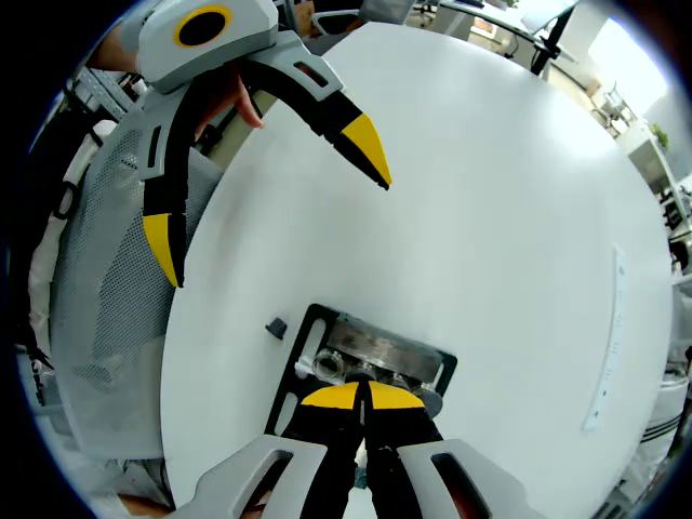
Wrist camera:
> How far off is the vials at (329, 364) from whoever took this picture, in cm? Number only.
14.5
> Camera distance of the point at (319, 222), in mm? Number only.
210
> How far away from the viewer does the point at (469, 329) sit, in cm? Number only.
18.8
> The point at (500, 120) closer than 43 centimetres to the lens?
Yes.
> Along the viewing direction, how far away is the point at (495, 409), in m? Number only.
0.172
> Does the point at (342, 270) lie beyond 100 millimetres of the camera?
Yes.
